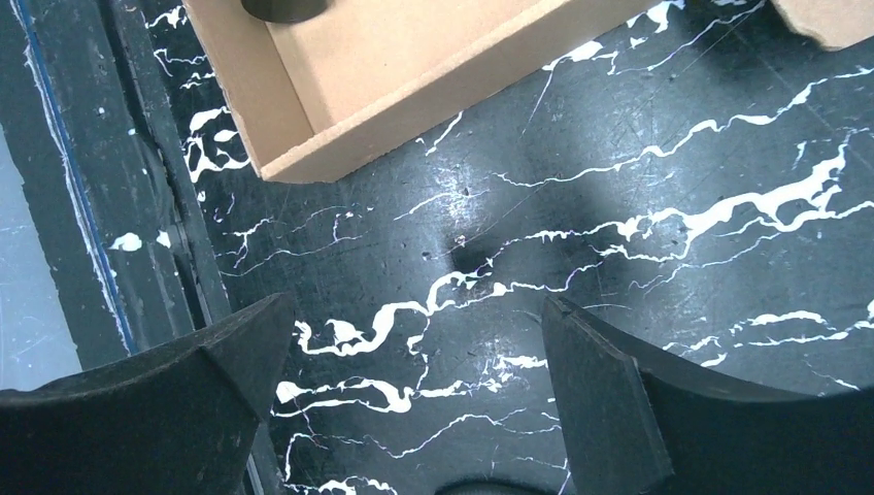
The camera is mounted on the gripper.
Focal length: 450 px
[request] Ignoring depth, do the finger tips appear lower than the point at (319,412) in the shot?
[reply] No
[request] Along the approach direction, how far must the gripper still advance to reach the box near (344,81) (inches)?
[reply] Approx. 5.6in
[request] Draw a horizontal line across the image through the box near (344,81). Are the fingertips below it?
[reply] Yes
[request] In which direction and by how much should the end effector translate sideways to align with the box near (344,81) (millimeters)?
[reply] Left 40mm
